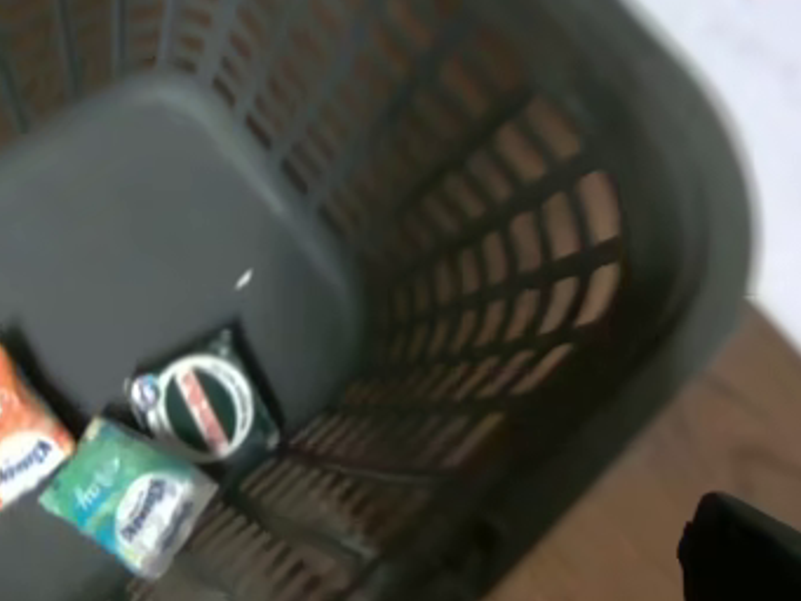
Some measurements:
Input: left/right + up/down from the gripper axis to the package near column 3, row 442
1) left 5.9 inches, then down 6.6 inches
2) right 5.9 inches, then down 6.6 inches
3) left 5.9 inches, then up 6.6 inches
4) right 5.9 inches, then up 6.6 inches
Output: 1
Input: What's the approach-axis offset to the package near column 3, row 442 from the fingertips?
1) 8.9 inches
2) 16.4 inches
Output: 1
